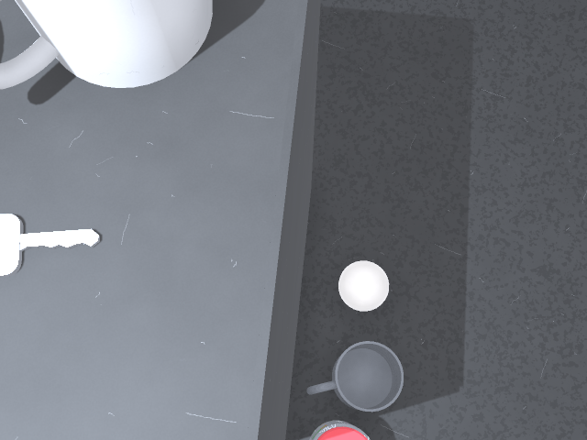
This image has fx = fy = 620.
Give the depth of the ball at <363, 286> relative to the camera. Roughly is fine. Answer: 811 millimeters
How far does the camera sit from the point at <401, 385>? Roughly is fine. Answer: 761 millimeters
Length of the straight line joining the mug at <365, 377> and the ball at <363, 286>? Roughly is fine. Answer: 130 millimeters
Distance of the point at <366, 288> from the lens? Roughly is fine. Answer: 810 millimeters
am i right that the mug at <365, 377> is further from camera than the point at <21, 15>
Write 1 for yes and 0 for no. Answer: 1
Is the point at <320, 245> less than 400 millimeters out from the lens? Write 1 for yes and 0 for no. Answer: 0
